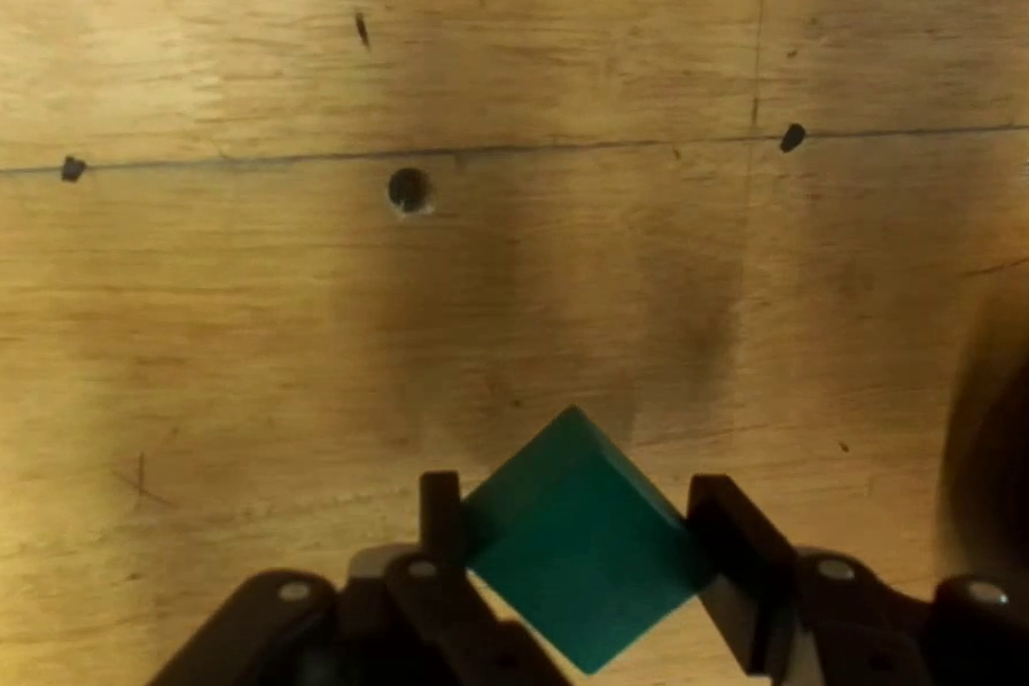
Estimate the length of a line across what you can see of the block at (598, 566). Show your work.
Real span ~ 3.9 cm
Edges: (503, 465), (654, 625)
Span in the image = sqrt((654 - 503)**2 + (625 - 465)**2) = 220 px
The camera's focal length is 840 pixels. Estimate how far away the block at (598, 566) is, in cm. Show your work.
Depth = focal length * real span / span in the image = 840 * 3.9 / 220 = 14.9 cm
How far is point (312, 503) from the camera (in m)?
0.196
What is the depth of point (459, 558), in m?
0.131
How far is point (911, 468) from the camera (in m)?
0.223
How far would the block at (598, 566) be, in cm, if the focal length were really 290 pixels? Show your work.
Depth = focal length * real span / span in the image = 290 * 3.9 / 220 = 5.1 cm
